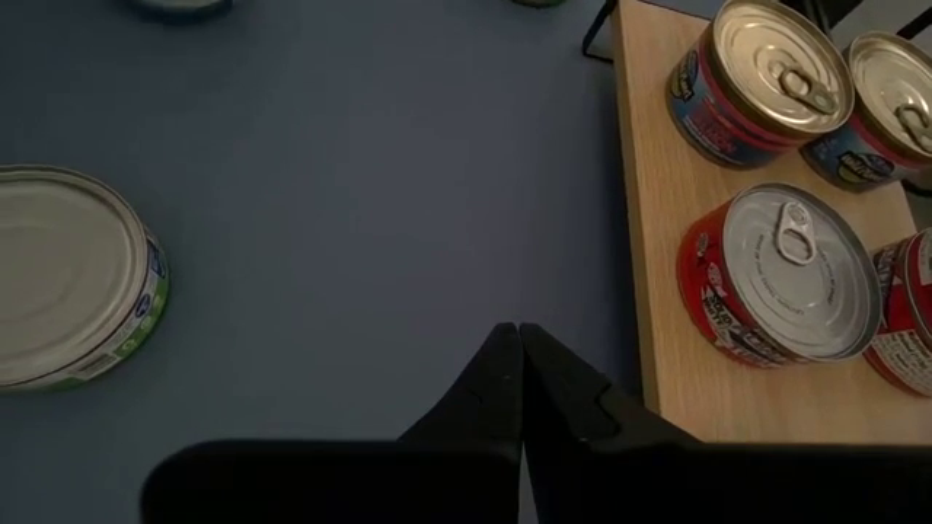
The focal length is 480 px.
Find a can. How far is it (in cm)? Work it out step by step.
Pixel: (759, 88)
Edge pixels: (698, 42), (817, 135)
Size in pixels = √((817 − 698)² + (135 − 42)²) = 151 px
Physical size ≈ 7.4 cm
Distance = focal length × physical size / size in pixels = 480 × 7.4 / 151 = 23.5 cm
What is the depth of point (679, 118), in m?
0.261
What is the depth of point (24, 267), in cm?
17.4
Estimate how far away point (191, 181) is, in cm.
23.3
